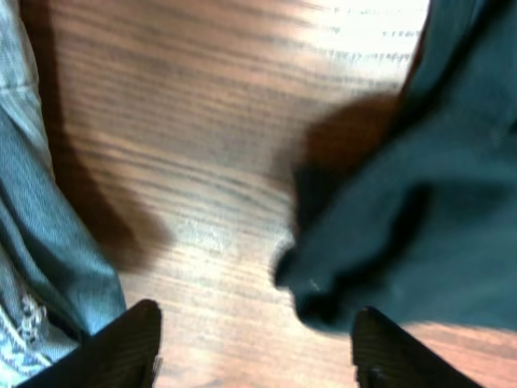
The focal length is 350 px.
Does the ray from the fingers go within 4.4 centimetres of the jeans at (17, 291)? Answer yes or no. No
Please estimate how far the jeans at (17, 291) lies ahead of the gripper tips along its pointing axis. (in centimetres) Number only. 3.4
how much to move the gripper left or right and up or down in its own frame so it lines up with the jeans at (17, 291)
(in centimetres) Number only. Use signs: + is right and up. (-9.4, -2.1)
